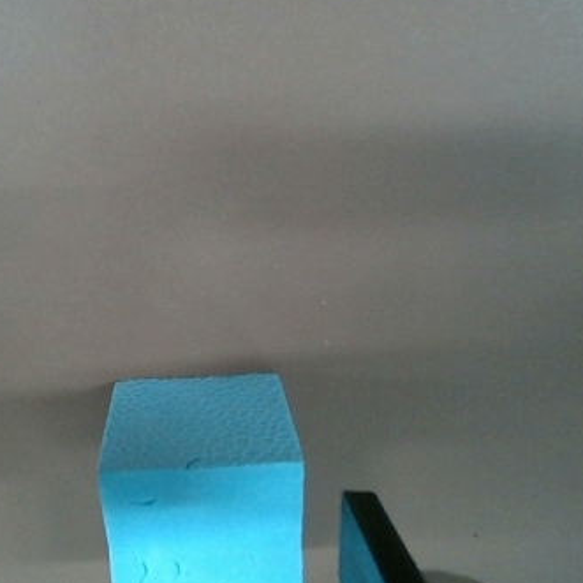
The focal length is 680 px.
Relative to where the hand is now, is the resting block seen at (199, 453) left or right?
right
